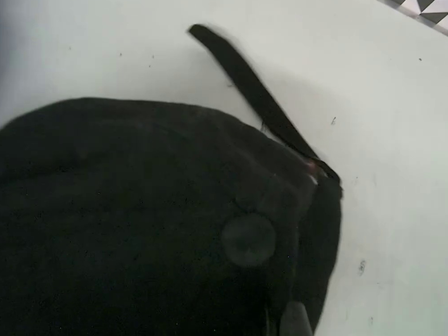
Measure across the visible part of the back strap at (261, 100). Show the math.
Real size ≈ 13.0 cm
Edges: (199, 24), (308, 159)
Apparent size = √((308 − 199)² + (159 − 24)²) = 174 px
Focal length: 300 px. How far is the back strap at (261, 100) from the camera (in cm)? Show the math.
Depth = focal length × real size / apparent size = 300 × 13.0 / 174 = 22.4 cm
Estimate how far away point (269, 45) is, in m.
0.255
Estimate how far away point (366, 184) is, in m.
0.245
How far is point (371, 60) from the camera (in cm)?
29.1
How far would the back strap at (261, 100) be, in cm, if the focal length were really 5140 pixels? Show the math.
Depth = focal length × real size / apparent size = 5140 × 13.0 / 174 = 384.0 cm
